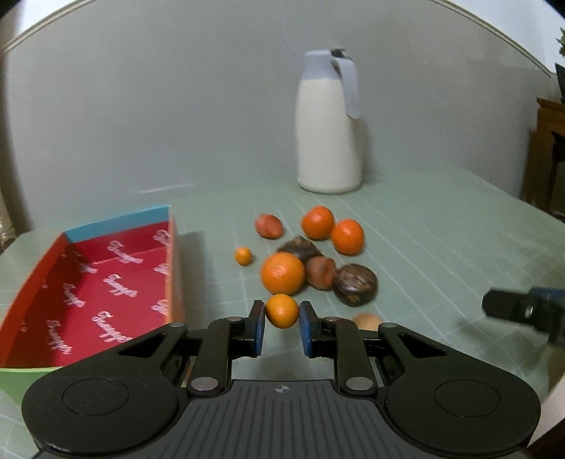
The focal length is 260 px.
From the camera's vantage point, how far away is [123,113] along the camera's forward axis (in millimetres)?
433

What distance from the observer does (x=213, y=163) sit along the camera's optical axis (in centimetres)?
52.6

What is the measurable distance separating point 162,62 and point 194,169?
250 millimetres

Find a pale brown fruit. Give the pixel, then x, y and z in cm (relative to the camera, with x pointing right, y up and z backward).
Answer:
[367,320], at (6.2, -5.5, -17.7)

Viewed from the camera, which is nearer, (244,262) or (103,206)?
(244,262)

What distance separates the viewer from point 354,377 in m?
0.063

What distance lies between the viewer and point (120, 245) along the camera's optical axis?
293 mm

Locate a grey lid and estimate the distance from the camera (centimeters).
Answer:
[319, 66], 36.8 centimeters

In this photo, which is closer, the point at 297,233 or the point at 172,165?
the point at 297,233

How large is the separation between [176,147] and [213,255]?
316mm

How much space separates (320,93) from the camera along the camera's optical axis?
384 mm

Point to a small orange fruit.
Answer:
(281, 311)

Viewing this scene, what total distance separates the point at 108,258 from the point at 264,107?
1.335 feet

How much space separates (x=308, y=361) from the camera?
17.7 cm

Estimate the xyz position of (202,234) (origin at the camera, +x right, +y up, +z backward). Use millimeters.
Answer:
(-112, 13, -361)

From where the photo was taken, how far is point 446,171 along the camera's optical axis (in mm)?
618

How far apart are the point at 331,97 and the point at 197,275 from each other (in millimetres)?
341

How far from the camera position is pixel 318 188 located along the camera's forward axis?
468mm

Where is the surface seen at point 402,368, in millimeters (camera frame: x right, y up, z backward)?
(35, -36, -65)

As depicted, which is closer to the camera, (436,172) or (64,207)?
(64,207)
